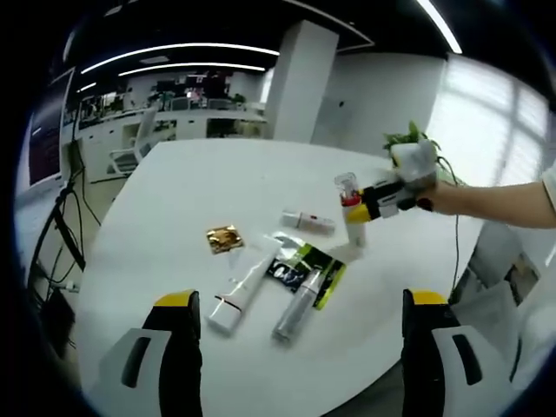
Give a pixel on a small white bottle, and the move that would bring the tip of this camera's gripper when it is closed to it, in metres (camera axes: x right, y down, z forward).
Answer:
[308,222], offset (0.030, -0.032, 0.277)

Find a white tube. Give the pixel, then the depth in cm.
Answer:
(241,289), 22.6 cm

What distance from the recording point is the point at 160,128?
10.568 feet

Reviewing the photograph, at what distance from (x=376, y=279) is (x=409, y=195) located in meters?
0.175

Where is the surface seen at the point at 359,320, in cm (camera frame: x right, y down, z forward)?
(10.0, 16.8, 24.5)

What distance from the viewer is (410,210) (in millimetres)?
669

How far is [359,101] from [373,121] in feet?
1.550

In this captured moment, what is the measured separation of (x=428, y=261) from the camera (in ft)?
1.331

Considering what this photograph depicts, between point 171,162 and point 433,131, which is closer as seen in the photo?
point 171,162

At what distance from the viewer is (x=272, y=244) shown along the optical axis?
0.318 meters

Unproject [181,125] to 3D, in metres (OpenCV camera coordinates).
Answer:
(-1.359, -1.047, 1.674)

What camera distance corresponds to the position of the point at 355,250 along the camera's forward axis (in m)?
0.389

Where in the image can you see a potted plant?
(407,139)

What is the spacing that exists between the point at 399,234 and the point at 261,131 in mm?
2897

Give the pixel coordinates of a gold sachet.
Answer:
[224, 238]

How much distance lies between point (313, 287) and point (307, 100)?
9.531 feet

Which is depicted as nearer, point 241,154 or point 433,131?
point 241,154

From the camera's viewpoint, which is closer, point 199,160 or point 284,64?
point 199,160

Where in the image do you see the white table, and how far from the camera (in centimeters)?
(191, 182), 47.5 centimeters

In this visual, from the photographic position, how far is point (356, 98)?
8.346 feet

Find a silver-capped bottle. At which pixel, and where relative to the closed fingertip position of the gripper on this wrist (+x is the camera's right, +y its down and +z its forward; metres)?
[297, 305], offset (0.004, 0.070, 0.098)

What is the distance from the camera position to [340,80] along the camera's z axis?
2.702 m

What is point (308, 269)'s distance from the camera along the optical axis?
1.032ft
